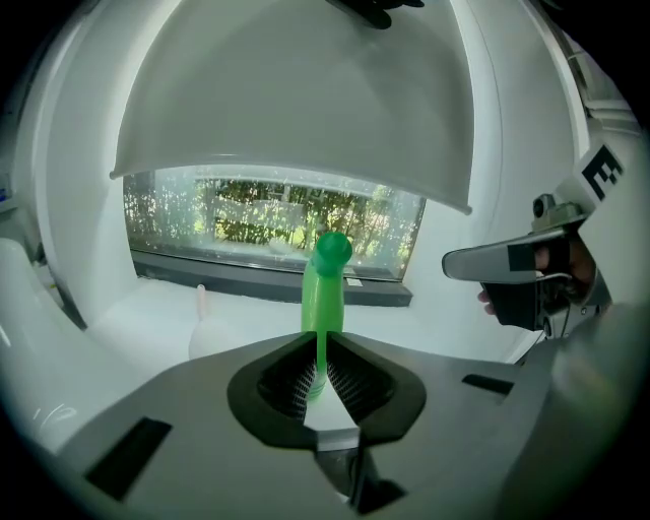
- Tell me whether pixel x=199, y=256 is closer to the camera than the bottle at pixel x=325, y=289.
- no
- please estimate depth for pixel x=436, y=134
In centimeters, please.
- ~19.0 cm
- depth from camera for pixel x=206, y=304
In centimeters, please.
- ~32.1 cm
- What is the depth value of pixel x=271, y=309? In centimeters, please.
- ~35.7 cm
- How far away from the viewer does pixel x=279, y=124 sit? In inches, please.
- ~7.0 in
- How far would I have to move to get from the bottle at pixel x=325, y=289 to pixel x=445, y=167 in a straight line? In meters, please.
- ~0.309 m
